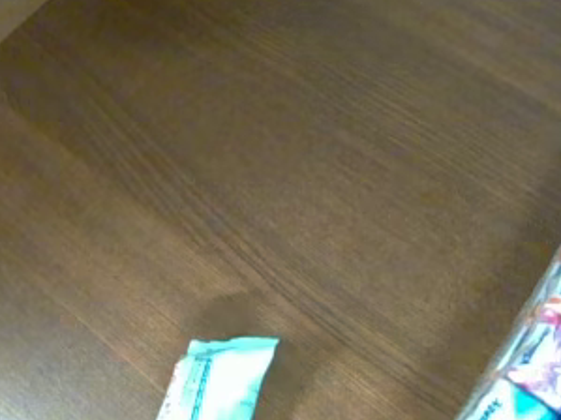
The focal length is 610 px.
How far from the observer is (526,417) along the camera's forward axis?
35.2 cm

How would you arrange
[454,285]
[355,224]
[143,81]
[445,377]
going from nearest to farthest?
[445,377], [454,285], [355,224], [143,81]

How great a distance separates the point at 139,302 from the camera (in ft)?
1.552

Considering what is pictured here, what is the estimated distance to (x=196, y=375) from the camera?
1.321ft

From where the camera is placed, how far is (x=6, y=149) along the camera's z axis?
547 mm

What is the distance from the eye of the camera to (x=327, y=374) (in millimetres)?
435

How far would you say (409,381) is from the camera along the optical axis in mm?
427

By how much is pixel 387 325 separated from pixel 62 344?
245mm

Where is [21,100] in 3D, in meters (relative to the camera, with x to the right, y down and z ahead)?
(-0.237, -0.100, 0.567)

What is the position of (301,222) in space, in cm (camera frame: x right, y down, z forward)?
(1.7, 1.0, 48.7)

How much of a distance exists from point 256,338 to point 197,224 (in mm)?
106

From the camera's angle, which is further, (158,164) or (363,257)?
(158,164)

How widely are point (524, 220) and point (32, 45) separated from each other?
1.559 ft

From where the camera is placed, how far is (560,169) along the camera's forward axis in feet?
1.581

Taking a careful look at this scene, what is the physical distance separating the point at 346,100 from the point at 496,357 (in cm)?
24.6

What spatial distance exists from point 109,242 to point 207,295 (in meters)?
0.095

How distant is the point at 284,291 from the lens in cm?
46.4

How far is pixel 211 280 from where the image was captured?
47.4 centimetres

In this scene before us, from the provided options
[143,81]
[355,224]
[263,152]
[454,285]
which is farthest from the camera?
[143,81]

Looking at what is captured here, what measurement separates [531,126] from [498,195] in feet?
0.238

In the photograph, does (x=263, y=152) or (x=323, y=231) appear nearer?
(x=323, y=231)

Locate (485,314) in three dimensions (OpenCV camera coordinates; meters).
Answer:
(0.150, 0.077, 0.441)

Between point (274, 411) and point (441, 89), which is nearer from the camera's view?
point (274, 411)
